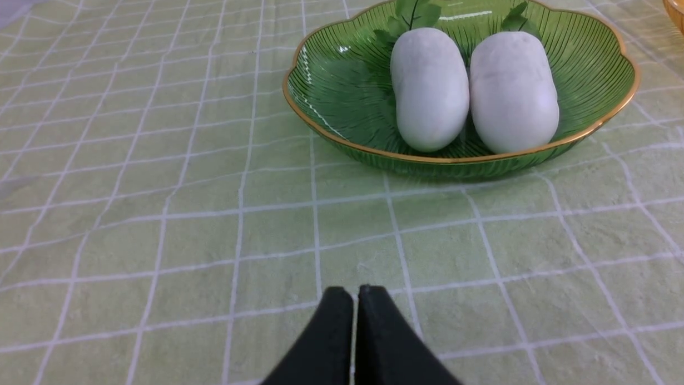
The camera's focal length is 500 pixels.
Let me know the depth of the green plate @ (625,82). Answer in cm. The green plate @ (625,82) sits about 33.1 cm away.
